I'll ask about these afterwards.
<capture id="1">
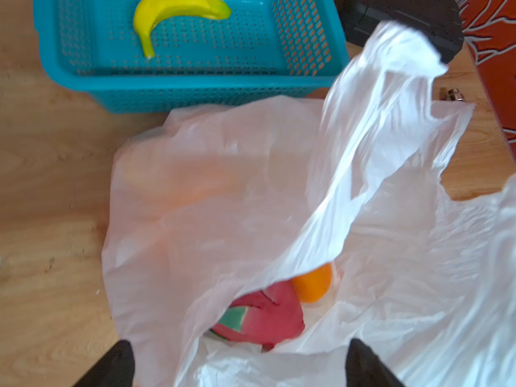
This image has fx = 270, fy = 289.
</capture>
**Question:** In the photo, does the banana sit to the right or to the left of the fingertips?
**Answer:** left

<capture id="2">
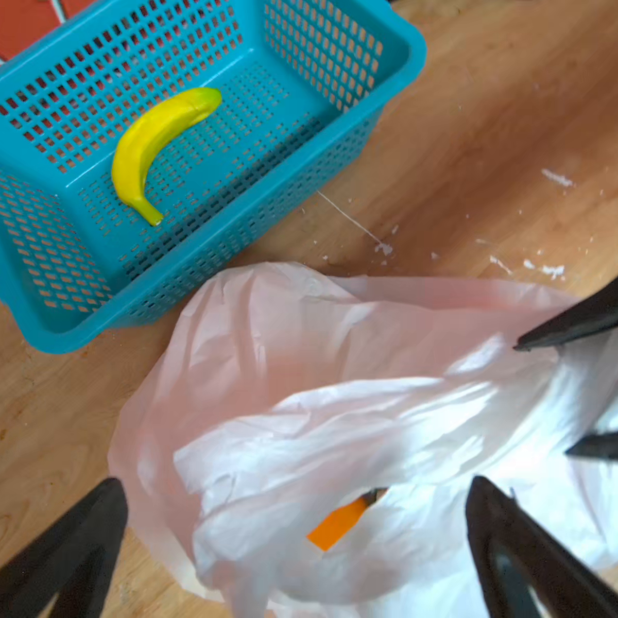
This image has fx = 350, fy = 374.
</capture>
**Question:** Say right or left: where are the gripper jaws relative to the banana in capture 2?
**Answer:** right

